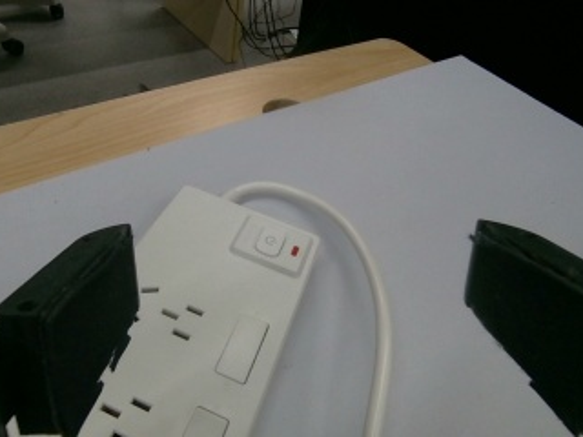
What is the distance between the camera and the spot at (556, 377)? Reply in plain English.
Depth: 0.074 m.
Is the strip at (212, 310) more in the foreground than the spot at (26, 117)?
Yes.
So how far away from us is the spot at (359, 199) in this picture? Reply in plain English.
I'd estimate 0.285 m.
From this vantage point, how far off is the spot at (199, 246)? Reply in plain English.
I'd estimate 0.199 m.
